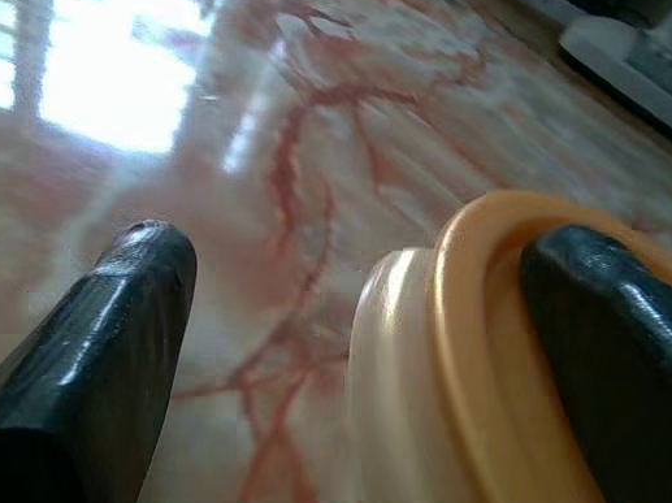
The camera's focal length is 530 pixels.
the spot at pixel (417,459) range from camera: 3 inches
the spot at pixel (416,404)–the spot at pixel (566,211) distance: 3 inches
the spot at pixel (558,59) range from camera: 24 inches
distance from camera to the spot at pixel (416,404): 3 inches
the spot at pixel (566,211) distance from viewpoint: 5 inches
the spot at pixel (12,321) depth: 4 inches
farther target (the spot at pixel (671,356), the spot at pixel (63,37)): the spot at pixel (63,37)
